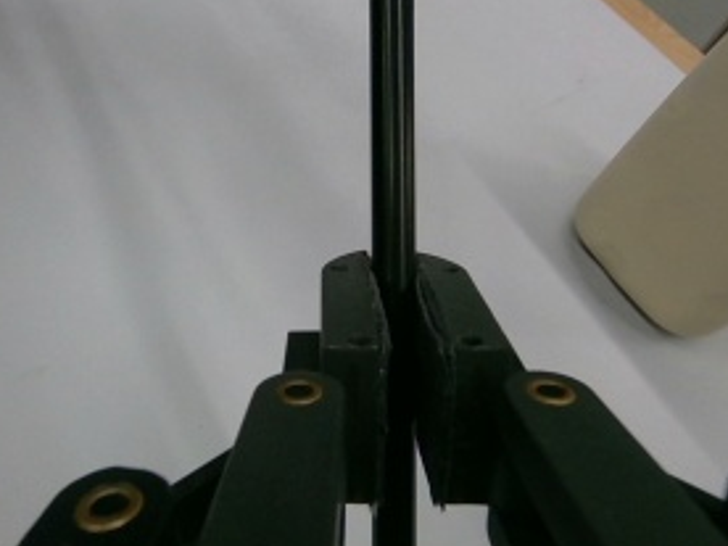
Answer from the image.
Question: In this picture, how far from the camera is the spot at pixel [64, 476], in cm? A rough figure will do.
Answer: 16cm

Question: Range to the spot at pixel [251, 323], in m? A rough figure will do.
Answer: 0.20m

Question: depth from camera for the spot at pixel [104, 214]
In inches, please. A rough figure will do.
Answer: 8in

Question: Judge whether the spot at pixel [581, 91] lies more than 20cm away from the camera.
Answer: yes

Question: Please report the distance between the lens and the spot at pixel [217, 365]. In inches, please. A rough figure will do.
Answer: 7in

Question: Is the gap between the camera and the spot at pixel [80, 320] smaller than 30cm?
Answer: yes

